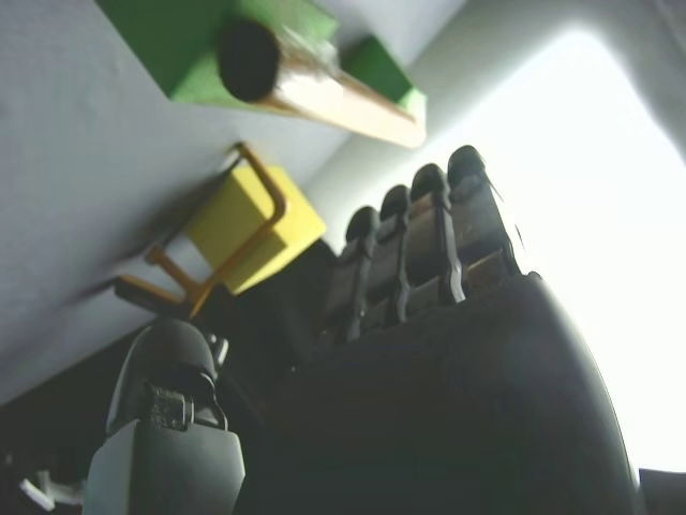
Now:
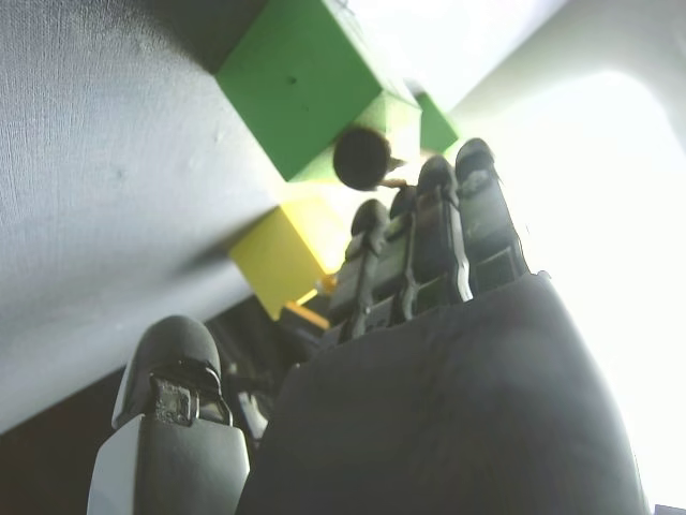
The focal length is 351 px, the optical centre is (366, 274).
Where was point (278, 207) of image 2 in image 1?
[228, 174]
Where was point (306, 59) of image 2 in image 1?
out of view
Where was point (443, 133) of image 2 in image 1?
[395, 79]
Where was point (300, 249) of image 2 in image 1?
[253, 215]
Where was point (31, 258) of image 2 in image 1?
out of view
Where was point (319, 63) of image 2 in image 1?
out of view
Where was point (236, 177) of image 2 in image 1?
[158, 127]
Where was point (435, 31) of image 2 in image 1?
out of view
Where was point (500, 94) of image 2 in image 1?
[462, 48]
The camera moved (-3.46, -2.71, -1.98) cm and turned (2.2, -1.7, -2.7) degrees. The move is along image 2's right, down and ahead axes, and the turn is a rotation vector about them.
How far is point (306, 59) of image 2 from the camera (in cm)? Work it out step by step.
In image 1: out of view, so can't triangulate
Depth ≈ 14.9 cm
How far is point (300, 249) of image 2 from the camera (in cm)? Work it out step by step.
In image 1: (253, 215)
Lens distortion: small
Corrected for the turn = (253, 215) rotated by (-2.2, 1.7, 2.7) degrees = (268, 224)
Shift in x = 268 - 300 = -32 px
Pixels from centre = 268 - 366 = -98 px
Depth = (focal length · move right - pixels from centre · move ahead) / shift = (351 · (-3.46) - (-98) · (-1.98)) / (-32) = (-1214.46 - 194.04) / (-32) = -1408.5 / (-32) = 44.0 cm
